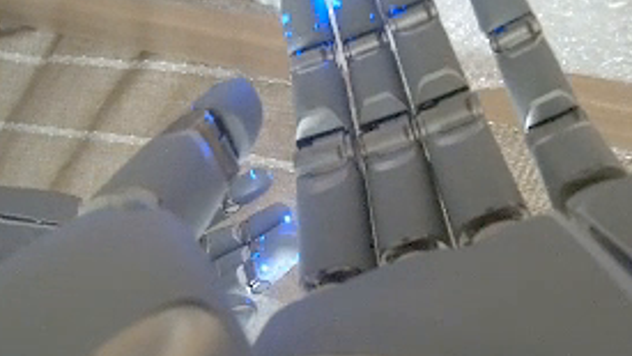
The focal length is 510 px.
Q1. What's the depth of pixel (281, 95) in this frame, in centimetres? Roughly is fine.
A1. About 70 centimetres.

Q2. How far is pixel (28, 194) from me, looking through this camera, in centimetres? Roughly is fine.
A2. Approximately 27 centimetres.

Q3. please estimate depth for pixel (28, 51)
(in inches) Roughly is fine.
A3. 34 inches, roughly.

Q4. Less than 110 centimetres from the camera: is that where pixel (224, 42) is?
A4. yes

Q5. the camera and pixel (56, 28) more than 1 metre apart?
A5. no

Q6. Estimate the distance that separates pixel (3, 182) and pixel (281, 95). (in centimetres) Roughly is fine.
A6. ~50 centimetres

